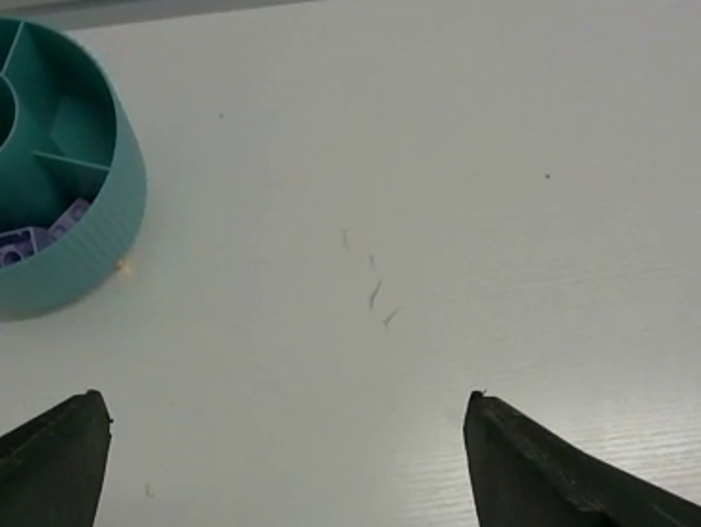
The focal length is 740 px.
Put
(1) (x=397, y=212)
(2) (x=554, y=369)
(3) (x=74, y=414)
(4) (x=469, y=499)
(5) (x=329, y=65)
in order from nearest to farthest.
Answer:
(3) (x=74, y=414)
(4) (x=469, y=499)
(2) (x=554, y=369)
(1) (x=397, y=212)
(5) (x=329, y=65)

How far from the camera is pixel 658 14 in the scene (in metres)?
0.53

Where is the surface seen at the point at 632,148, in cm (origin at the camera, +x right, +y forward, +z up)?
(18.3, 49.8, 7.5)

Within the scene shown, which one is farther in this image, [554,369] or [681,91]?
[681,91]

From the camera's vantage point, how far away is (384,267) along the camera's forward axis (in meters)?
0.46

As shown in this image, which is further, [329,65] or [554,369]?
[329,65]

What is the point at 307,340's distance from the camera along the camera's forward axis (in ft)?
1.46

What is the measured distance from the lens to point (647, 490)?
94 mm

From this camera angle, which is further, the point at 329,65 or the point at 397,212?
the point at 329,65

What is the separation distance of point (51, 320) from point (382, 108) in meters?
0.25

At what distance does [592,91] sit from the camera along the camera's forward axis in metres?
0.51

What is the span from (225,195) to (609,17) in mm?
292

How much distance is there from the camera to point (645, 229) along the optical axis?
0.48 metres

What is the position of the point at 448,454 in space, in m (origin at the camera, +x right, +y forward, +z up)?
(0.057, 0.427, -0.111)

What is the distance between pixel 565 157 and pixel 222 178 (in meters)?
0.22

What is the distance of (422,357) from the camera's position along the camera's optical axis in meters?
0.45

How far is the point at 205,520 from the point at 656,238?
32.6 cm

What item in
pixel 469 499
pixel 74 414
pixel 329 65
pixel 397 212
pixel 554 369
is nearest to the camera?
pixel 74 414

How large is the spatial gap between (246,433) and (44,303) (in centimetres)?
14.0

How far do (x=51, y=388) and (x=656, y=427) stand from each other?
0.36 metres

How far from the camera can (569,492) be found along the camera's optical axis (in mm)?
92

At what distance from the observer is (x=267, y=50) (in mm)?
512

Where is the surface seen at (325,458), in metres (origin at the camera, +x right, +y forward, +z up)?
(-0.014, 0.423, -0.113)
